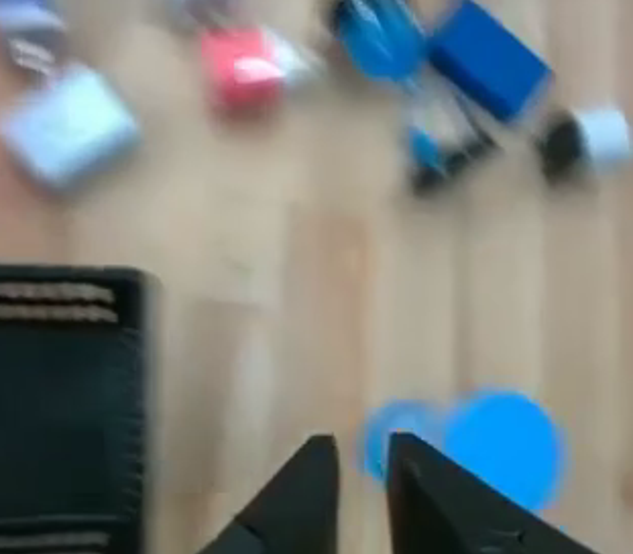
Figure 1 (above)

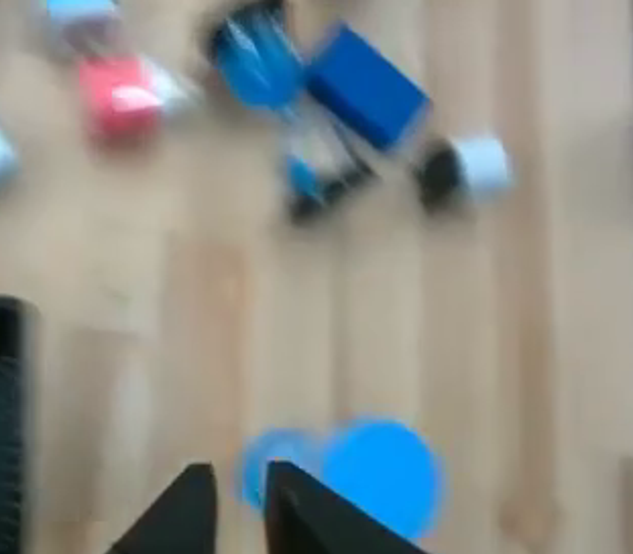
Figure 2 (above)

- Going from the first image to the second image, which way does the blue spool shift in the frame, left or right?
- left
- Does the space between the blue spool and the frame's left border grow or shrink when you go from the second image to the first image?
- grow
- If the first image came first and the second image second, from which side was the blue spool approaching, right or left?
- right
